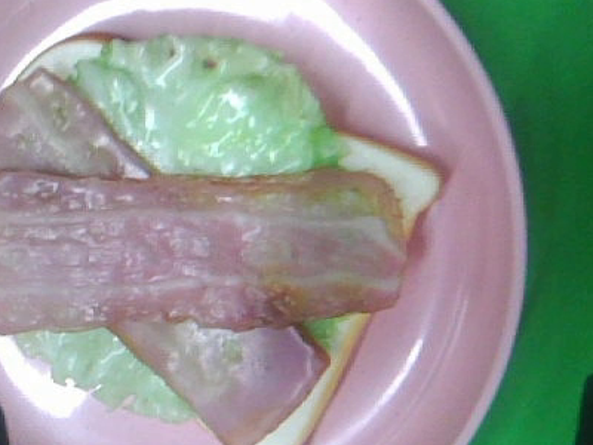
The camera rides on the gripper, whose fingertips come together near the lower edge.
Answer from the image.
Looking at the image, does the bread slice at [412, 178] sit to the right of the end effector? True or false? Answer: true
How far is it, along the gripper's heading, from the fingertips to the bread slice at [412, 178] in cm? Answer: 10.8 cm
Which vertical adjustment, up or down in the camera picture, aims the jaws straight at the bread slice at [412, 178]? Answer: up
